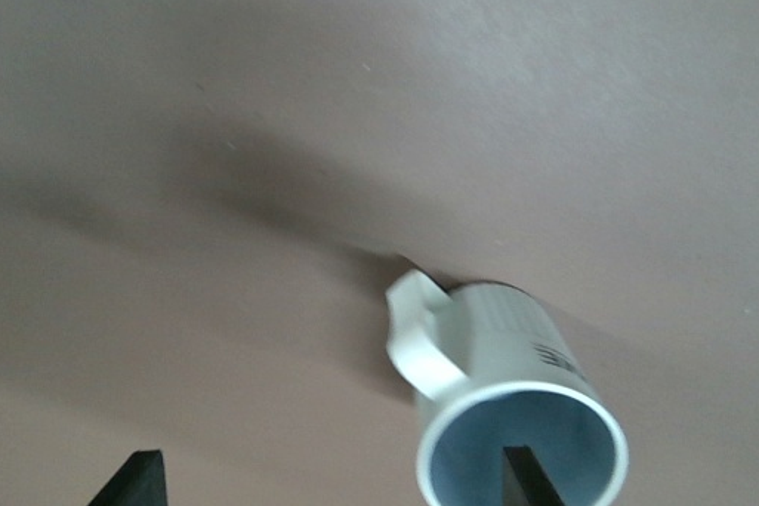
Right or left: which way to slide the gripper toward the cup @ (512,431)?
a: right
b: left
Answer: a
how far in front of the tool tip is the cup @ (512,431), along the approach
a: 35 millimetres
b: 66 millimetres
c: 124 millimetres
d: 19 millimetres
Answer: c
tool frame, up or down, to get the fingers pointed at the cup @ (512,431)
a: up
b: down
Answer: b
